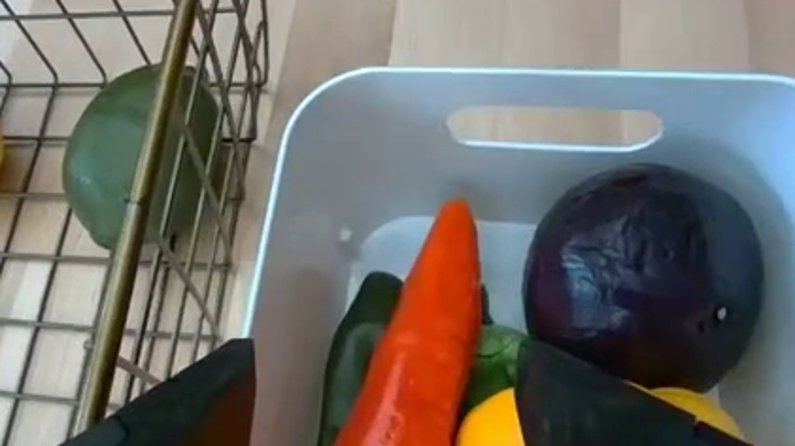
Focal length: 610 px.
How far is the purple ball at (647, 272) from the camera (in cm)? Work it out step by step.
Real span ~ 6.0 cm
Opposite edges: (537, 229), (758, 317)
Span in pixels = sqrt((758 - 537)**2 + (317 - 229)**2) = 238 px
Depth = focal length * real span / span in pixels = 610 * 6.0 / 238 = 15.4 cm
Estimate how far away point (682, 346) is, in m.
0.152
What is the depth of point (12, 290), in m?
0.254
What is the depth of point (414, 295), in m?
0.172
